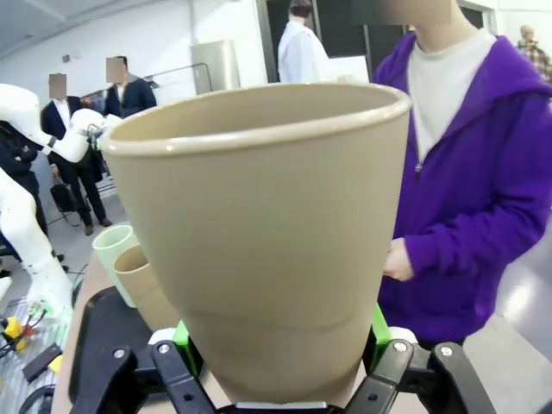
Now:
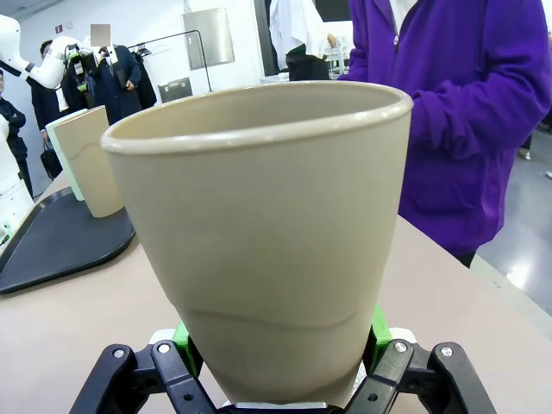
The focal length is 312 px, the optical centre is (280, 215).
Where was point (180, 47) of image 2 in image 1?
[188, 80]
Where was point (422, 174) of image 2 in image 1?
[428, 286]
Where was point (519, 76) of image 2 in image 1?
[521, 213]
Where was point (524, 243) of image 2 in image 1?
[523, 283]
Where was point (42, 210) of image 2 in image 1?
[93, 310]
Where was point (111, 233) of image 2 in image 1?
hidden
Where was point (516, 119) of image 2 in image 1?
[512, 250]
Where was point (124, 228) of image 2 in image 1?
hidden
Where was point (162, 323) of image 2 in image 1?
out of view
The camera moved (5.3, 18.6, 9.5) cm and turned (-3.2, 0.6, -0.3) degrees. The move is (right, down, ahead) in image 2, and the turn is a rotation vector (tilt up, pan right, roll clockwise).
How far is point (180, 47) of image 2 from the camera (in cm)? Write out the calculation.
Same point in image 1: (188, 80)
Lens distortion: too large to triangulate
Estimated depth: about 343.6 cm
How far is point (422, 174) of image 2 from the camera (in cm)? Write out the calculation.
Same point in image 1: (428, 286)
Lens distortion: too large to triangulate
Estimated depth: about 49.9 cm
